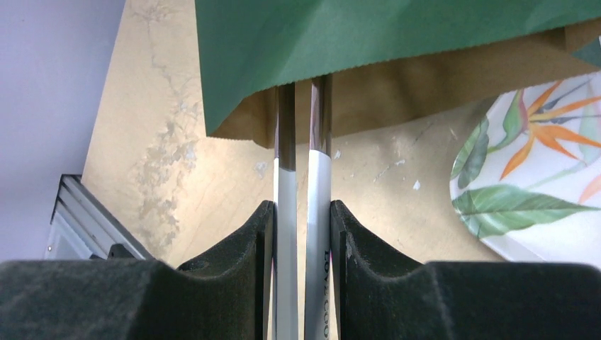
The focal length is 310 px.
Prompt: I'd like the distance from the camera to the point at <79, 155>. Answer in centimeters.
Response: 52 cm.

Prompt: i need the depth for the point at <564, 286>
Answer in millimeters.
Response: 33 mm.

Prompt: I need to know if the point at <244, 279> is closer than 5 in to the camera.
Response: Yes.

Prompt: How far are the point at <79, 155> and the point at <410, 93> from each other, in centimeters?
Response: 55 cm.

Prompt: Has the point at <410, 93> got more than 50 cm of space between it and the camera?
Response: No.

